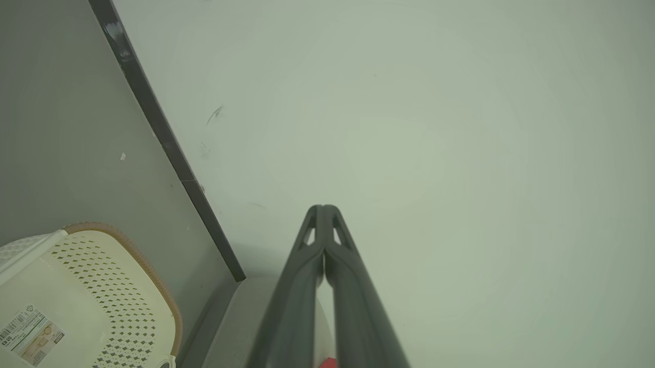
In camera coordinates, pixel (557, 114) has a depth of 46 centimetres.
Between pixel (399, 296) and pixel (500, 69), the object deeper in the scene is pixel (399, 296).
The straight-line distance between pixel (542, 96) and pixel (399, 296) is 68 centimetres.
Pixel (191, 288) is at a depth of 66 centimetres.
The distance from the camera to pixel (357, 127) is 53 centimetres.
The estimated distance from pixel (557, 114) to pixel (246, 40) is 61 centimetres.
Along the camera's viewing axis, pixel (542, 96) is 45 centimetres out.
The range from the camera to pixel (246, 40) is 47 centimetres.
